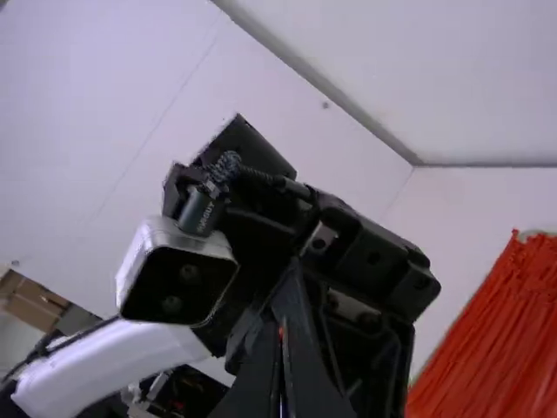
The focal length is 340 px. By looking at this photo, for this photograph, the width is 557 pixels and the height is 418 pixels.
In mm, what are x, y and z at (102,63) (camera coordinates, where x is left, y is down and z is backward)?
(400, -337, -761)

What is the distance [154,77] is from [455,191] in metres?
0.721

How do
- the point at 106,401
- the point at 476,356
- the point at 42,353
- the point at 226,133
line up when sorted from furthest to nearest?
the point at 476,356 > the point at 106,401 > the point at 42,353 > the point at 226,133

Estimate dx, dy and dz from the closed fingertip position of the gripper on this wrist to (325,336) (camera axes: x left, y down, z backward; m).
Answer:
(-0.016, 0.011, -0.031)

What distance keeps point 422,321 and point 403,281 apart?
0.506m

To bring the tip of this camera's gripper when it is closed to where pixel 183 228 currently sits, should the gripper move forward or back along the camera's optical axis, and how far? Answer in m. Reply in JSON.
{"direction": "forward", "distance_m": 0.048}

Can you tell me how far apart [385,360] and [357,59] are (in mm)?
672

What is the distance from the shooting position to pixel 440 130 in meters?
0.725

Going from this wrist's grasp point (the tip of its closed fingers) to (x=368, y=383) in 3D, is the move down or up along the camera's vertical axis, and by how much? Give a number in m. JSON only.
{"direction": "down", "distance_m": 0.037}

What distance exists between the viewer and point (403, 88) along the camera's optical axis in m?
0.674

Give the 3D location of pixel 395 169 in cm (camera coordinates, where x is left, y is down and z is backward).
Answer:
(-31.1, -11.7, -91.7)

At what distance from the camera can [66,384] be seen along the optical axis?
28.5cm

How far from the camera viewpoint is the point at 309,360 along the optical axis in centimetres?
6.8

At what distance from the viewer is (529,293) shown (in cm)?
45.4

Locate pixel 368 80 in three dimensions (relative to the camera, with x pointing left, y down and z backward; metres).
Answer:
(-0.193, -0.287, -0.737)

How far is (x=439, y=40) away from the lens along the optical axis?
19.85 inches

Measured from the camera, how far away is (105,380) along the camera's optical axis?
0.285 metres

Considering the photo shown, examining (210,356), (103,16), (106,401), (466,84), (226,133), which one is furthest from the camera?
(103,16)

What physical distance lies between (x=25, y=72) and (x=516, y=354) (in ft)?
3.376

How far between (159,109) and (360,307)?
774mm

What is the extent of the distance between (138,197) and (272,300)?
0.742 m

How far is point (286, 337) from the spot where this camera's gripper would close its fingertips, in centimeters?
1.6

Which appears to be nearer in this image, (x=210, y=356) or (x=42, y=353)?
(x=210, y=356)

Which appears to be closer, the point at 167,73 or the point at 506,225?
the point at 506,225

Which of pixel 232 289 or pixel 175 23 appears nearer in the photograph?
pixel 232 289

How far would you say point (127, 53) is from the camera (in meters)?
0.768

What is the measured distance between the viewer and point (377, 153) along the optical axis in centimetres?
90.2
